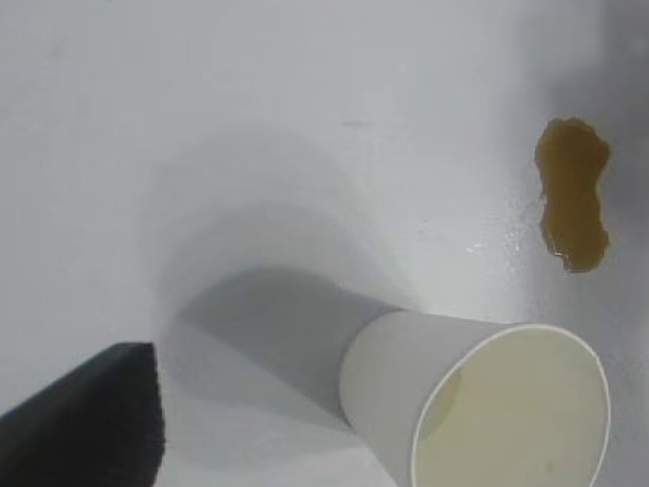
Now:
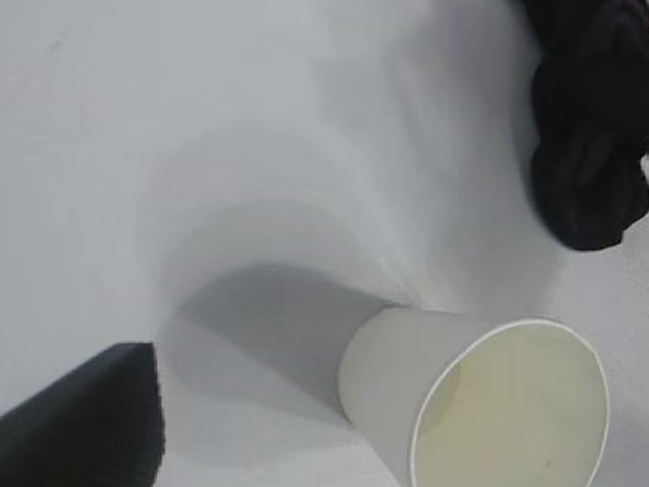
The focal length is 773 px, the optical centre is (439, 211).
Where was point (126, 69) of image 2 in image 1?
[126, 72]
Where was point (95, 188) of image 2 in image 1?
[95, 191]
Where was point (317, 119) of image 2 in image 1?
[317, 121]
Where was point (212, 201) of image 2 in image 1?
[212, 204]
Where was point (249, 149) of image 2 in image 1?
[249, 152]
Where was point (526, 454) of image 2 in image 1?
[528, 458]
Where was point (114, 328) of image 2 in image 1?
[114, 329]
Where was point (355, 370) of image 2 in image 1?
[356, 374]
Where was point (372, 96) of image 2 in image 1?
[373, 99]
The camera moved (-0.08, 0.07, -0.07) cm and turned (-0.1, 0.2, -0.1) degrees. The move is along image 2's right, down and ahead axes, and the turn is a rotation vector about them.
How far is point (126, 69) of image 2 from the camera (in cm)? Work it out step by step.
Match in image 1: (126, 72)
Lens distortion: small
Without the rotation = (126, 72) rotated by (0.1, -0.2, 0.1) degrees = (123, 70)
Shift in x = 123 - 126 = -3 px, too small to triangulate
Depth ≈ 23.7 cm
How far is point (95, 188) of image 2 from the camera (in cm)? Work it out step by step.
Match in image 1: (95, 191)
Lens distortion: small
Without the rotation = (95, 191) rotated by (0.1, -0.2, 0.1) degrees = (92, 189)
Shift in x = 92 - 95 = -3 px, too small to triangulate
Depth ≈ 23.4 cm
